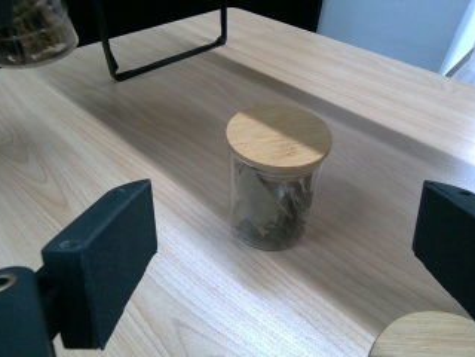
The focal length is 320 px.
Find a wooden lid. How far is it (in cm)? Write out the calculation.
Pixel: (276, 136)
Opposite edges: (229, 139), (331, 139)
Size in pixels = 331 - 229 = 102 px
Real size ≈ 6.4 cm
Distance = focal length * real size / size in pixels = 320 * 6.4 / 102 = 20.1 cm
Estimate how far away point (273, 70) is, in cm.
46.1
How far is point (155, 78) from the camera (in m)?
0.430
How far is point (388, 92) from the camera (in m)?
0.429
